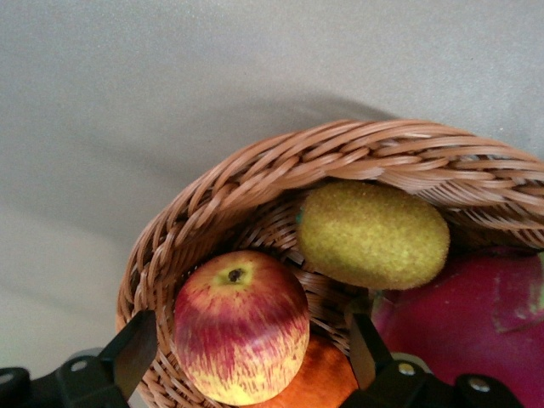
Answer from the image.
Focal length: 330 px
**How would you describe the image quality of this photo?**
The image is somewhat grainy, although the main objects remain clearly recognisable.

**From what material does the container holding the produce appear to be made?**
Woven wicker

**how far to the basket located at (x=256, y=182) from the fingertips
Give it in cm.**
8.2cm

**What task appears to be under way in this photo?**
A gripper appears to be picking up or placing fruit in a basket.

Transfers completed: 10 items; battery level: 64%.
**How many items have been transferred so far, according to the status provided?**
10 items

